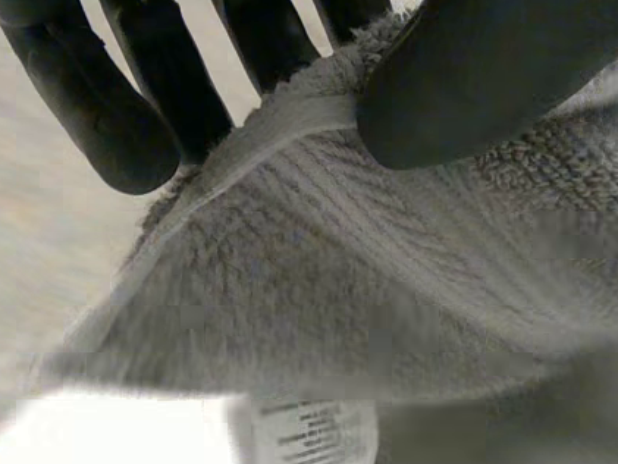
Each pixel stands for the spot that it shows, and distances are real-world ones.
> Distance, the point at (x=43, y=347) to the point at (x=63, y=206)?
I'd say 143 mm.
> So is the point at (x=22, y=72) further from the camera than 400 mm, would you say? Write 1 for yes and 0 for no.
1
> Estimate, in the real 3D scene, the distance from the point at (x=134, y=222) to the point at (x=19, y=341).
approx 159 mm
> how far away is the point at (x=244, y=99) from the camera in this shot
Estimated at 613 mm.
> Distance of the point at (x=62, y=300) relative to the point at (x=244, y=99)?
About 278 mm.
> How far away does the point at (x=43, y=347) sit from the point where this was shot?
About 576 mm from the camera.
